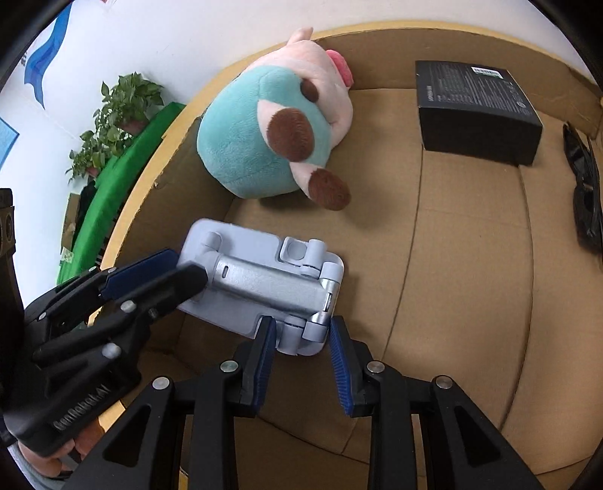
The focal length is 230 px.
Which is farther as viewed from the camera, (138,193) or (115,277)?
(138,193)

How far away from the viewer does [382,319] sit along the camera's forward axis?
4.80 inches

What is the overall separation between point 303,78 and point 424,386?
17.1 cm

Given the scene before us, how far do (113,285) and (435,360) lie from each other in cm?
18.7

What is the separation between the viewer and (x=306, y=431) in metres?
0.114

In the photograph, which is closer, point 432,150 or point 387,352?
point 387,352

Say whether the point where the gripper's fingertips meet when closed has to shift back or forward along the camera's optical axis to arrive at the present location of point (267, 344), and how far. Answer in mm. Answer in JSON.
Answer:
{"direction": "back", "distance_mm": 34}

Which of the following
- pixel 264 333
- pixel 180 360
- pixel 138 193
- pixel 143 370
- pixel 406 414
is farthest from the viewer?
pixel 138 193

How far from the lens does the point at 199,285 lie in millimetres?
117

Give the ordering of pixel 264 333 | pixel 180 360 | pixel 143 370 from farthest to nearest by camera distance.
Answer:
pixel 180 360
pixel 143 370
pixel 264 333

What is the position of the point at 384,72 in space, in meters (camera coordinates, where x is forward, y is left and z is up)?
(0.171, -0.087, 0.198)

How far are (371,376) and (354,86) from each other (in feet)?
0.899

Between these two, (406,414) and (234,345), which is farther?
(234,345)

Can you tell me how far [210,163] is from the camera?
128mm

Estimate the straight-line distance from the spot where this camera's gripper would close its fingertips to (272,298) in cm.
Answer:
2.6

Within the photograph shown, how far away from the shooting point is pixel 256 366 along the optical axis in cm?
7.9

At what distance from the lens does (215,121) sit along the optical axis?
0.364 ft

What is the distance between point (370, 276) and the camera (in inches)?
5.27

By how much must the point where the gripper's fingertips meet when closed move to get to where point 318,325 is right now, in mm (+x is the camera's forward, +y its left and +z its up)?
(-16, -7, 5)

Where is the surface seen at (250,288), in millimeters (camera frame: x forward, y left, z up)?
(121, 27, -15)

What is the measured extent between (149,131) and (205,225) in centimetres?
99.4

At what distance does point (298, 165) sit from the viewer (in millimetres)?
117

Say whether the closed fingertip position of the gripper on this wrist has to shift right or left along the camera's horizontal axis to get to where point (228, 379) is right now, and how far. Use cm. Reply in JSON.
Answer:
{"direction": "left", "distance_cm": 2.6}

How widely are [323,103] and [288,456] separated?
21.3 centimetres

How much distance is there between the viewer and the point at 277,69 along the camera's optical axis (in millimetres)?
102

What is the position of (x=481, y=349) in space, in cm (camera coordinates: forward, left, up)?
(9.1, -9.7, -4.8)

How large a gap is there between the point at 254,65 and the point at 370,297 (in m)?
0.180
